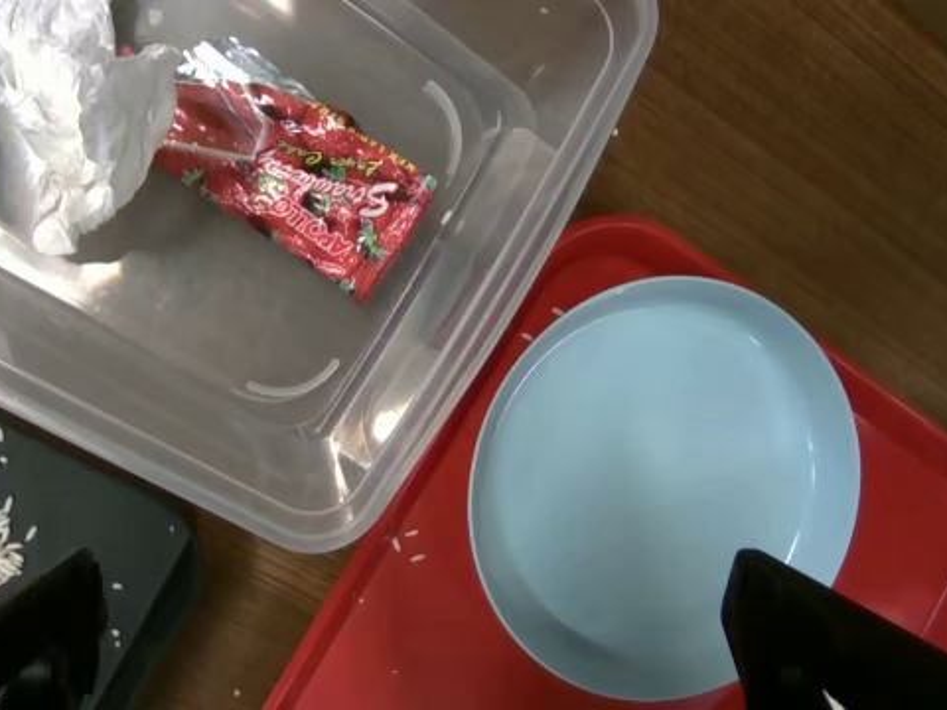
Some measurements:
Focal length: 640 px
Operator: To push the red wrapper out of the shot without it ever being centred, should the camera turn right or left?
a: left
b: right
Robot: b: right
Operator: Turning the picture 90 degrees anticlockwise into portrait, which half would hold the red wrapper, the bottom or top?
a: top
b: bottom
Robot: b: bottom
